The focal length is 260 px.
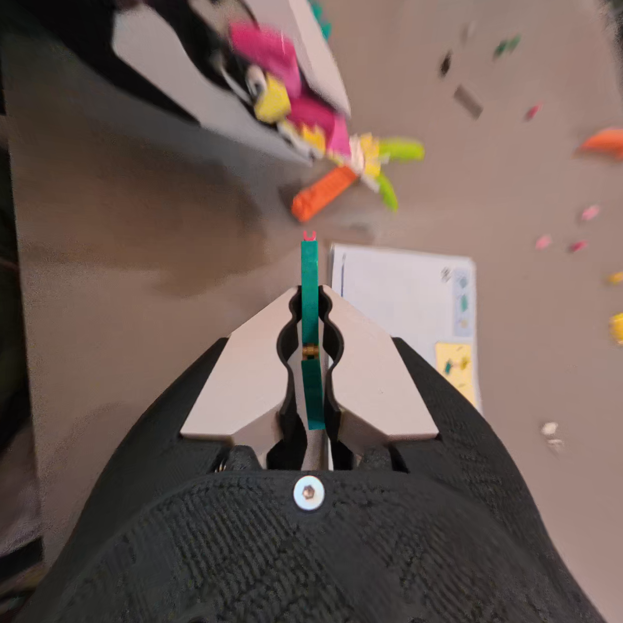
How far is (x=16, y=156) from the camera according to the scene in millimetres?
161

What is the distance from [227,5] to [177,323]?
0.226 metres

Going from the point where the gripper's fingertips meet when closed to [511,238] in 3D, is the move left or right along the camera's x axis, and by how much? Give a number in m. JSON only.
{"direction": "right", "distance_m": 0.185}

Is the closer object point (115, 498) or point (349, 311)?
point (115, 498)

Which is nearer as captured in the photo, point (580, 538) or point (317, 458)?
point (317, 458)

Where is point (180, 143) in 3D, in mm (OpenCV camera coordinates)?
(-92, -118, 184)

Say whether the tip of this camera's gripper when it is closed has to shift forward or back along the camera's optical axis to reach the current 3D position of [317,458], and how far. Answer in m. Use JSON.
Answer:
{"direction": "forward", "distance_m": 0.028}

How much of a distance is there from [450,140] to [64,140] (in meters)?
0.296

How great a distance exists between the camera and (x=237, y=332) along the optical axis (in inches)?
3.89

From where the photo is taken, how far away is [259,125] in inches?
5.40

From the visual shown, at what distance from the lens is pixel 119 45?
0.382ft

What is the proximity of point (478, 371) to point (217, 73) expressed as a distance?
0.265 meters

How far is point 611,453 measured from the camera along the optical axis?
0.240m

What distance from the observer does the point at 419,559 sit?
42 millimetres

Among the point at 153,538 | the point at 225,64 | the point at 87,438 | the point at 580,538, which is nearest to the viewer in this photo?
the point at 153,538

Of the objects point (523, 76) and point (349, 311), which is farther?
point (523, 76)

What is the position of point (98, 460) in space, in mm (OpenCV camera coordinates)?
(-124, 87, 153)

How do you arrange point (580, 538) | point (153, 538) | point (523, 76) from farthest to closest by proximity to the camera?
point (523, 76), point (580, 538), point (153, 538)

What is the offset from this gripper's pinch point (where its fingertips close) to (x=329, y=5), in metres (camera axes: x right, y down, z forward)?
(0.015, -0.249, 0.071)

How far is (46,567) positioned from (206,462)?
0.178 metres

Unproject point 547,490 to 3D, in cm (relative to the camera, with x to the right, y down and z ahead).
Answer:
(19.9, 15.1, 22.1)

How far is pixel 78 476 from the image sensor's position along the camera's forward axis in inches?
5.88

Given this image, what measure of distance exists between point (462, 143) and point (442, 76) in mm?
66

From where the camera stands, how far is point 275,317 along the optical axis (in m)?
0.106

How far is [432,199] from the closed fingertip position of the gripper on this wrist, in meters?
0.153

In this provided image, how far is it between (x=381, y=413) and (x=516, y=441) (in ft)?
0.754

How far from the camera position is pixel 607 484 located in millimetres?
235
